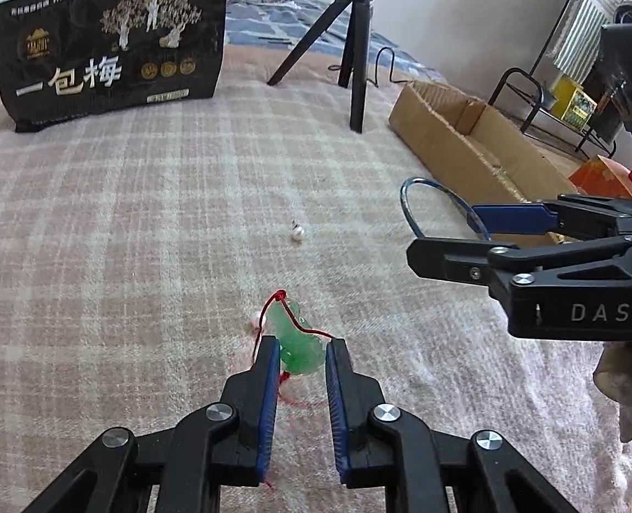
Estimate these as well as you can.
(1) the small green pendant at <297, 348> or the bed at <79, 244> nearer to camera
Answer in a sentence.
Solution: Of the two, the small green pendant at <297, 348> and the bed at <79, 244>, the one nearest the camera is the small green pendant.
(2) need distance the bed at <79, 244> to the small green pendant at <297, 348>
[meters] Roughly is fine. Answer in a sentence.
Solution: As the crow flies, the bed at <79, 244> to the small green pendant at <297, 348> is 0.16 metres.
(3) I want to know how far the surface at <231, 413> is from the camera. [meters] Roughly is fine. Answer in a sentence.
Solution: The distance from the camera to the surface at <231, 413> comes out to 0.08 metres.
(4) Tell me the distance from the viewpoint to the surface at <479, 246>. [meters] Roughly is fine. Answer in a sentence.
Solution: Seen from the camera, the surface at <479, 246> lies at a depth of 0.13 metres.
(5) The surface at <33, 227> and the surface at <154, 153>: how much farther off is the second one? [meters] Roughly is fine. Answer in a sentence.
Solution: From the viewpoint, the surface at <154, 153> is farther than the surface at <33, 227> by approximately 0.08 metres.
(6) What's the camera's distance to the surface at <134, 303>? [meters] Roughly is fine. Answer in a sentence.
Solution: From the look of it, the surface at <134, 303> is 0.17 metres from the camera.
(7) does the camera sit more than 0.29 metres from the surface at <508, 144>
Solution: yes
